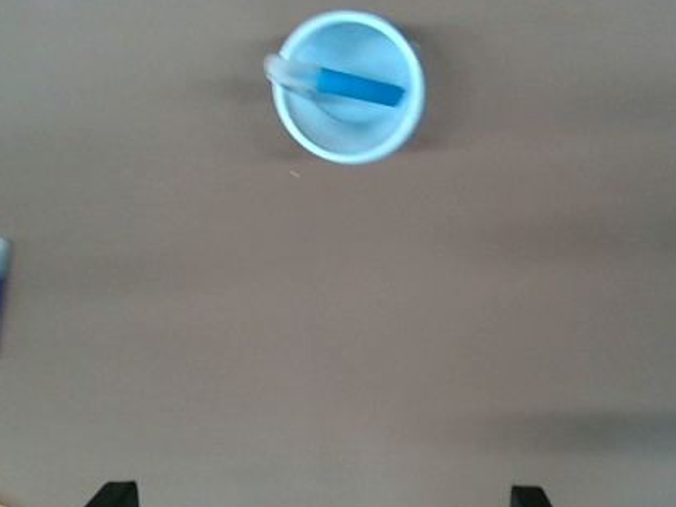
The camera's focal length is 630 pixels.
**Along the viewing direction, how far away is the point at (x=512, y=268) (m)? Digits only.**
0.524

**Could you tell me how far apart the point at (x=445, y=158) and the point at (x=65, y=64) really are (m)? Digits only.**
0.300

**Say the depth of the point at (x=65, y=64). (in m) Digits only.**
0.495

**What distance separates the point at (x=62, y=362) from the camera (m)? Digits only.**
0.602

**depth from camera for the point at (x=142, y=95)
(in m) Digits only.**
0.498

